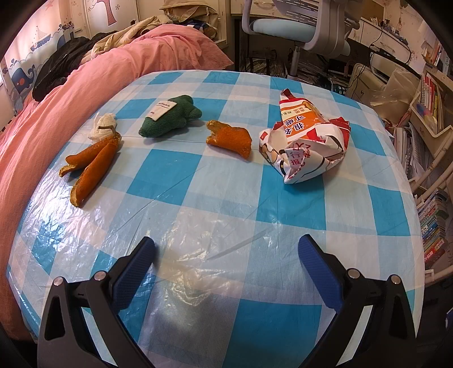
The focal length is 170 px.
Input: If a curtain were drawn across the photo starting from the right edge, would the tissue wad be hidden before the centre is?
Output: No
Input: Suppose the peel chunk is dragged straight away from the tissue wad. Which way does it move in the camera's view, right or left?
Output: Right
